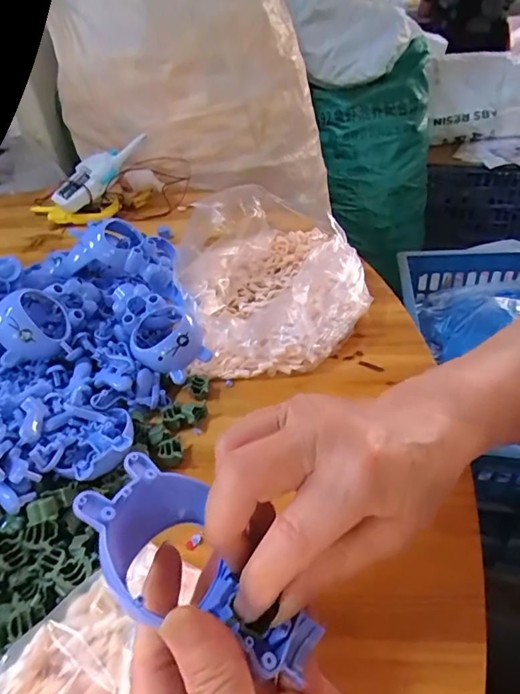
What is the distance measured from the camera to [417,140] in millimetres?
1489

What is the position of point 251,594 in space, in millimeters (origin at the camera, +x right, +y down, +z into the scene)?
(-3, 91, 169)

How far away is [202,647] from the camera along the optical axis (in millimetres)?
146

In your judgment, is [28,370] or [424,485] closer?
[424,485]

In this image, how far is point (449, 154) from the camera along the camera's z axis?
68.62 inches

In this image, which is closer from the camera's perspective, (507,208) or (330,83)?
(330,83)

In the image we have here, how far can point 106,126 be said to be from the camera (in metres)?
0.780

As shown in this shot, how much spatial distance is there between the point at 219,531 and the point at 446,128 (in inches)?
79.92

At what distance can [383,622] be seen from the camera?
0.237 m

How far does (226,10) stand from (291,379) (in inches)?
25.83

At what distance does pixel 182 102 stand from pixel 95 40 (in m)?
0.159

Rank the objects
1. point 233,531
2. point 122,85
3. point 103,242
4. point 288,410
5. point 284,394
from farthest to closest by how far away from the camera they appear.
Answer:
point 122,85 > point 103,242 > point 284,394 > point 288,410 > point 233,531

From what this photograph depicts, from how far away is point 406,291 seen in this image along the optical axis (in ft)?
3.984

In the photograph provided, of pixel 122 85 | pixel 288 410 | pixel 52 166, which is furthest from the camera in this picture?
pixel 52 166

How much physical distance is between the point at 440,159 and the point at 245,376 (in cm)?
168.7

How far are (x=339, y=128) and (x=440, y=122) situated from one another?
0.626 metres

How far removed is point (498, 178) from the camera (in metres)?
1.676

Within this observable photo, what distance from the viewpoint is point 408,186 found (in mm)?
1480

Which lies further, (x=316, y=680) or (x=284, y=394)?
(x=284, y=394)

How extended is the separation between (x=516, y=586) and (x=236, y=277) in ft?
2.975

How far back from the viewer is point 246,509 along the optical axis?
0.171m

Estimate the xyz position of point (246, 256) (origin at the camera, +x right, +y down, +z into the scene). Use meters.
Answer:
(-0.015, -0.101, 0.510)

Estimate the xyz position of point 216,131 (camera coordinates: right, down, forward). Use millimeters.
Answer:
(-73, -360, 764)
